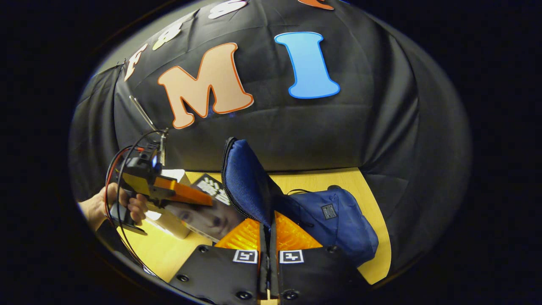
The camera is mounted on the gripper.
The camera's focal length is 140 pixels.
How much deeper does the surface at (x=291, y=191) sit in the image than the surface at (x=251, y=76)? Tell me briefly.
Roughly 13.1 cm farther from the camera.
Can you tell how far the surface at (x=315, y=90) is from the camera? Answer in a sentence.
Its depth is about 34.5 cm.
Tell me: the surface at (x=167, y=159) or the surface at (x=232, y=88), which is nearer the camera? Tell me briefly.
Should be the surface at (x=232, y=88).
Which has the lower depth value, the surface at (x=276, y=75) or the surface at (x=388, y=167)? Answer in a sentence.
It's the surface at (x=276, y=75).
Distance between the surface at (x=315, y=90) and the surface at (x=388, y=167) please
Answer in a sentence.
My estimate is 46.2 cm.
